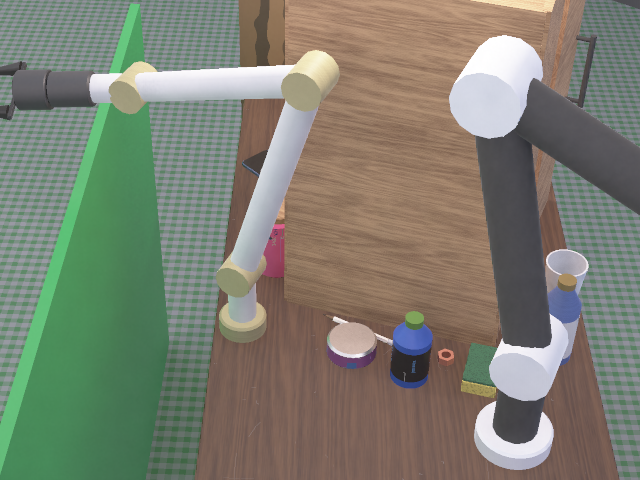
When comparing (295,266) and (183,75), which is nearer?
(183,75)

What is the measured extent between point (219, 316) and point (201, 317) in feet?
4.111

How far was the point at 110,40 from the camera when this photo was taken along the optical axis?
437.3 centimetres

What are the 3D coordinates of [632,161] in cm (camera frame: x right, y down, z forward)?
(38.5, -9.7, 140.4)

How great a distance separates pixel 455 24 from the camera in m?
1.602

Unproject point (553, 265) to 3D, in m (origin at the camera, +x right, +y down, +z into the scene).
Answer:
(0.412, 0.045, 2.010)

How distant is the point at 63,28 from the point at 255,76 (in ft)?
9.780

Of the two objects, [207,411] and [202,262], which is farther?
[202,262]

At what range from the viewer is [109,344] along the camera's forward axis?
87.80 inches

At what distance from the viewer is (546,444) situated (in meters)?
1.755

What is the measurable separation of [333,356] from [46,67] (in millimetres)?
2655

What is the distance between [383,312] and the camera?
1985 mm

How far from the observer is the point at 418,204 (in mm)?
1817

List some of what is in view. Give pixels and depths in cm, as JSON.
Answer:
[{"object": "sponge", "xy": [479, 371], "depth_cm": 187.5}]

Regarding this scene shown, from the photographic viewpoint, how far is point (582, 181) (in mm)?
3740

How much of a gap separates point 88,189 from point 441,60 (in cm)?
69.4

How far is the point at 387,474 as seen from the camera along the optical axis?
1.748m

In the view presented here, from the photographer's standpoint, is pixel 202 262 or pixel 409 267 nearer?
pixel 409 267
